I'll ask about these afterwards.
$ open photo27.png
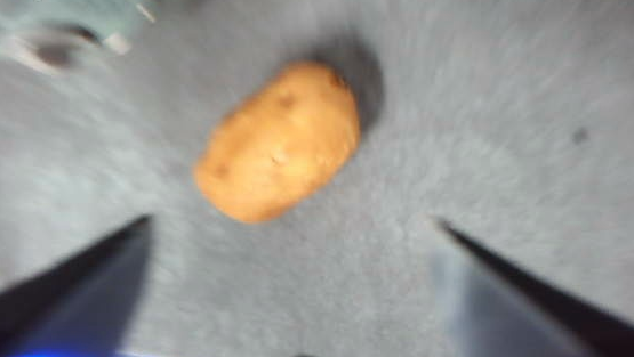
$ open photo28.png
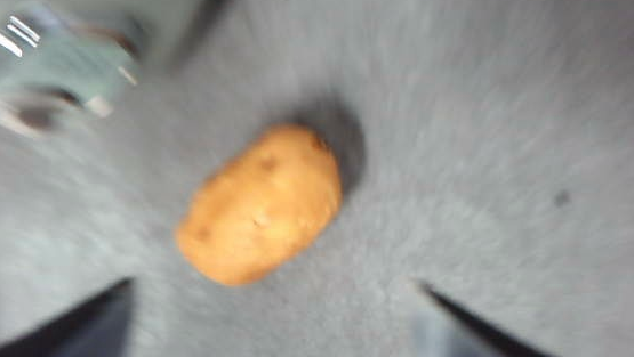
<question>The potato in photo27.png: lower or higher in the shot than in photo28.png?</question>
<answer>higher</answer>
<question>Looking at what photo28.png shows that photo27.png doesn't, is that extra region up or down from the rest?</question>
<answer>up</answer>
